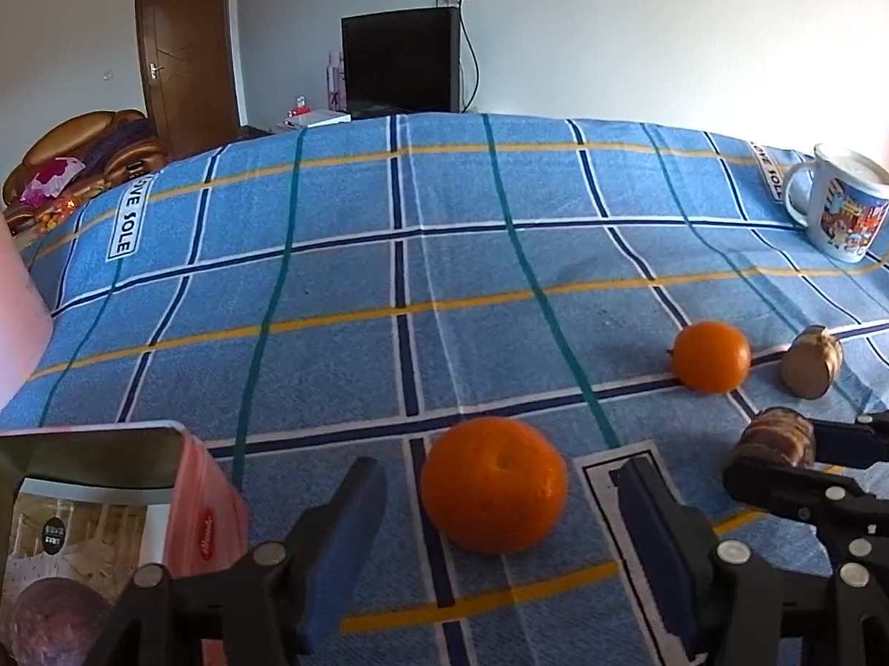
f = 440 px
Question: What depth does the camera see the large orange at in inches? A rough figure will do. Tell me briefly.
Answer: Estimated at 5 in.

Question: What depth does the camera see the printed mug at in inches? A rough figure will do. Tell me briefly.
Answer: Estimated at 12 in.

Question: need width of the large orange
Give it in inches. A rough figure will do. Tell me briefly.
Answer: Something like 2 in.

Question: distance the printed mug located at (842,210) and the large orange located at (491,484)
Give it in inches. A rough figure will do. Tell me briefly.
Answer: Around 16 in, point to point.

